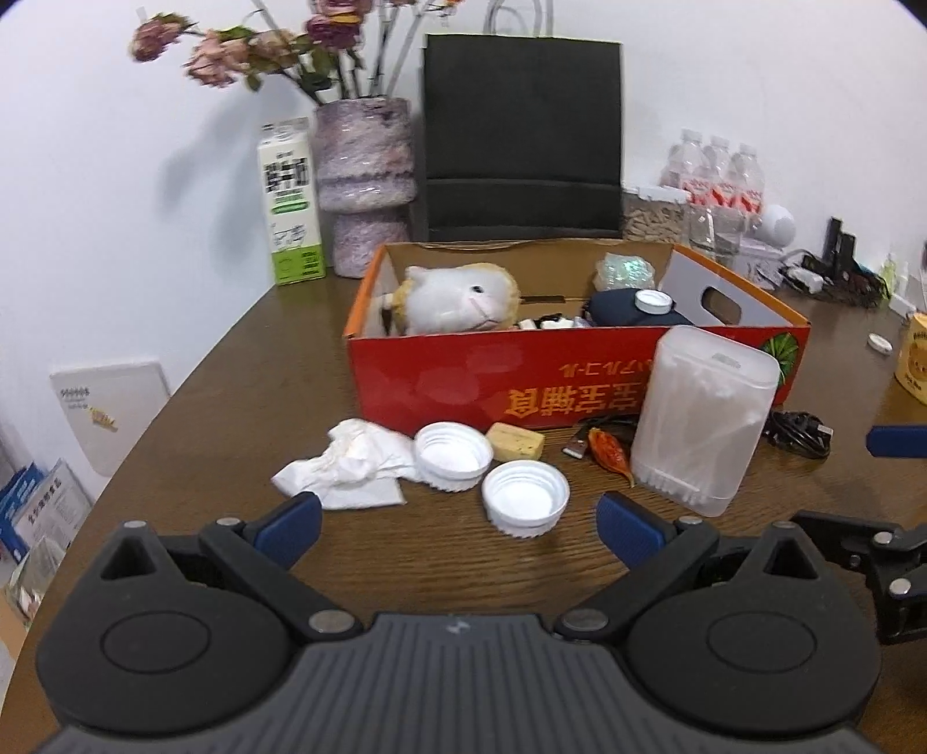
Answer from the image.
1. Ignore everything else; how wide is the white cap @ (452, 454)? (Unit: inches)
approx. 1.6 in
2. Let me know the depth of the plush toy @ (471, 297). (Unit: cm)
approx. 25.7 cm
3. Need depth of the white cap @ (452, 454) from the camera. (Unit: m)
approx. 0.228 m
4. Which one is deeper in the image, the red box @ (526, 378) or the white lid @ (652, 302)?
the white lid
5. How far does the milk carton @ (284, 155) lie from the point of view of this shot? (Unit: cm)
approx. 47.8 cm
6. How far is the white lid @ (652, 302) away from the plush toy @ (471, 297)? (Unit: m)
approx. 0.165 m
